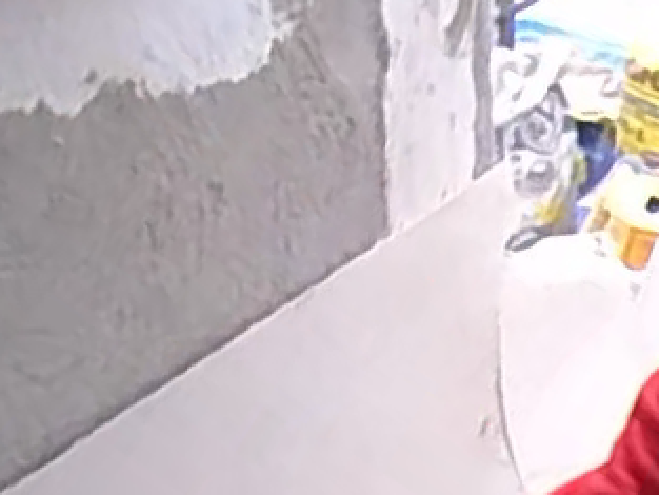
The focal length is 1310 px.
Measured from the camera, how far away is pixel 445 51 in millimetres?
1004

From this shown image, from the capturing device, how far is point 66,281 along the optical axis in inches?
30.66

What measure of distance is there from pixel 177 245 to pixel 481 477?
37.1 cm

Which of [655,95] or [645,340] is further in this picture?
[655,95]

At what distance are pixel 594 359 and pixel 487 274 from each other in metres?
0.147

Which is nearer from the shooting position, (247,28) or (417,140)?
(247,28)

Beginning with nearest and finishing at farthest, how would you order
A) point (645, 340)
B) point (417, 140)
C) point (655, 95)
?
point (417, 140) < point (645, 340) < point (655, 95)

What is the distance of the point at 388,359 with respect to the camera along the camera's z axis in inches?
40.11

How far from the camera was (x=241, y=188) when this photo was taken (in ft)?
2.868

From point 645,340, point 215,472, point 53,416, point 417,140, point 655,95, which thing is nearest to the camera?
point 53,416

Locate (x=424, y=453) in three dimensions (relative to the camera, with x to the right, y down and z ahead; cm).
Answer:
(7.5, 16.4, 104.3)

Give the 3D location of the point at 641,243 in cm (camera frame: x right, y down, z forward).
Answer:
(50.6, -0.6, 209.7)

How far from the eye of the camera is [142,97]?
0.782 meters

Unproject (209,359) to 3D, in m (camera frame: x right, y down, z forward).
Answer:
(-0.079, 0.074, 0.888)

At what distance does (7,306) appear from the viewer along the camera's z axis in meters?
0.747

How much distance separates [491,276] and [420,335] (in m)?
0.099

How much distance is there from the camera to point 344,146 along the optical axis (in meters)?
0.946

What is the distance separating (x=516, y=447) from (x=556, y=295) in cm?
14.3

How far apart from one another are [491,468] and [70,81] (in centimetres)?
52.5

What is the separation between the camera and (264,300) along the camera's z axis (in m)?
0.919

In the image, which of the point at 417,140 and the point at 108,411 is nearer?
the point at 108,411

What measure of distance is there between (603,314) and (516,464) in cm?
17.1

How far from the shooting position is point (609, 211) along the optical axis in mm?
2254
